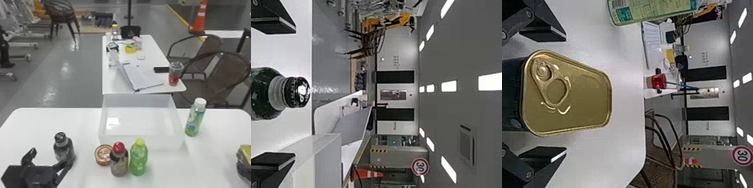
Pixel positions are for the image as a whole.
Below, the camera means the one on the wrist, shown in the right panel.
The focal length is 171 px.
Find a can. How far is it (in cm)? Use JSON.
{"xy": [587, 94], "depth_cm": 15.0}
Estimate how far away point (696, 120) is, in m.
8.64
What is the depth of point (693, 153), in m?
6.93
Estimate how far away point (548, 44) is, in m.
0.18
